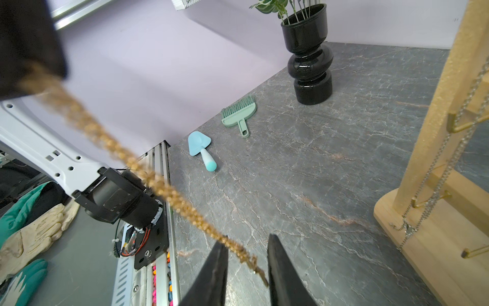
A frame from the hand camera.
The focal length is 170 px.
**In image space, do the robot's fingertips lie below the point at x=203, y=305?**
no

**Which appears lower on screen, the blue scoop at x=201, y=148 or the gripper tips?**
the gripper tips

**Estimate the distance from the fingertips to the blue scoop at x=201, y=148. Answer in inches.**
16.6 in

